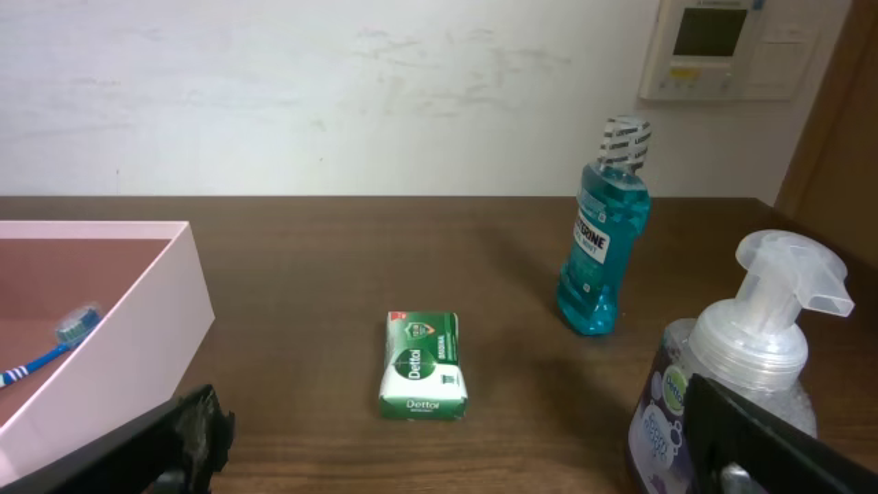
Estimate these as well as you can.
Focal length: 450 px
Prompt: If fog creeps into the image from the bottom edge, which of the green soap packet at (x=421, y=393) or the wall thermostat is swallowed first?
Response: the green soap packet

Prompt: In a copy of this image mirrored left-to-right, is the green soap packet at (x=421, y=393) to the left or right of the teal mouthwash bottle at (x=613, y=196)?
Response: right

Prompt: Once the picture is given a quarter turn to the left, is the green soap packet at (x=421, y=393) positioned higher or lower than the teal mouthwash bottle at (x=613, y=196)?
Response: lower

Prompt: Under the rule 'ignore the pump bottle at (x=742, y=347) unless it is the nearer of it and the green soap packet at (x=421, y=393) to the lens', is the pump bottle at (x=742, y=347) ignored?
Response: no

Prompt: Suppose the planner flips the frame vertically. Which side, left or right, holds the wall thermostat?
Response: right

